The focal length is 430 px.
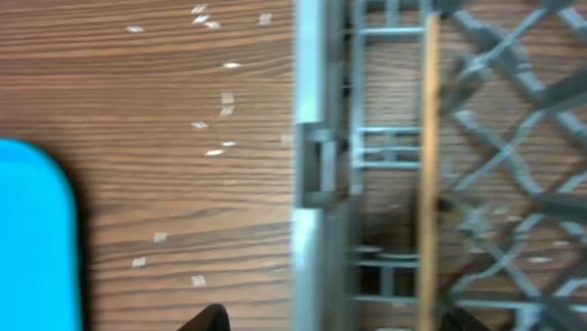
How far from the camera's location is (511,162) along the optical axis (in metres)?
0.218

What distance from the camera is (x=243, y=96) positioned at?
0.847 feet

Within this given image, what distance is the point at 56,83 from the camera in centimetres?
28.8

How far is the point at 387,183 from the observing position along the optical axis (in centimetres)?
23.2

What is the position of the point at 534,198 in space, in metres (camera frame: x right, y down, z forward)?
(0.129, 0.017, 0.215)

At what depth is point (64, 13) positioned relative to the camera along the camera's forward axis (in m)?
0.288

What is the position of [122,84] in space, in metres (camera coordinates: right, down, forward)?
(-0.106, -0.051, 0.277)

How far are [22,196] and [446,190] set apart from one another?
264 millimetres

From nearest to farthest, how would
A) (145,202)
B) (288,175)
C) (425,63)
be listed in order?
(425,63) → (288,175) → (145,202)

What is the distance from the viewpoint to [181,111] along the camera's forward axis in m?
0.268

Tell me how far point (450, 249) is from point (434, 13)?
124 mm

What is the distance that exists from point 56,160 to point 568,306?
315mm

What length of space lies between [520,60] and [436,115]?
2.42 inches

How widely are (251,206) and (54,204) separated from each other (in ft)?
0.422

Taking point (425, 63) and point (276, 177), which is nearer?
point (425, 63)

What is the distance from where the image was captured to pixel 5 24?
0.298 metres

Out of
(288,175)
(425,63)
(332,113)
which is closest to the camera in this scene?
(332,113)

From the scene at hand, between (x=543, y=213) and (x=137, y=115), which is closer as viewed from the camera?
(x=543, y=213)

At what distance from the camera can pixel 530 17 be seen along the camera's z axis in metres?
0.209

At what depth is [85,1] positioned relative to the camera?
0.934 feet

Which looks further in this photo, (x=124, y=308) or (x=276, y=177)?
(x=124, y=308)

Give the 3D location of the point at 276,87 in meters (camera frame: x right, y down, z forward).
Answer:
(-0.009, -0.046, 0.254)

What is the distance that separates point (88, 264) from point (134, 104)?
10.6cm
